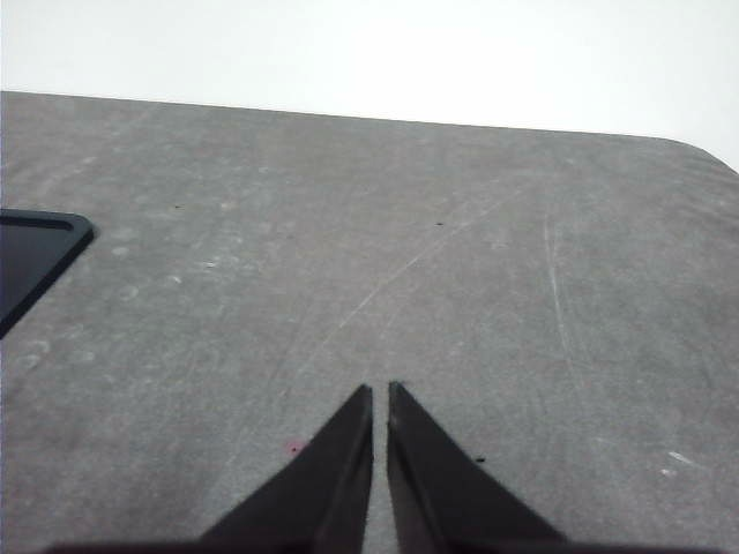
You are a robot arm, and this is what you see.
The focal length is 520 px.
distance the tray seen at x=35, y=260 to the surface at x=185, y=197 (mm) = 135
depth of the surface at x=479, y=484 (mm) = 80
direct distance the surface at x=430, y=225–the surface at x=637, y=341 (mm) = 190
lens-to-tray seen at x=35, y=260 distance (mm) = 359
the surface at x=430, y=225 vs the surface at x=51, y=141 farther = surface at x=51, y=141
range to the surface at x=388, y=76 (mm) = 670
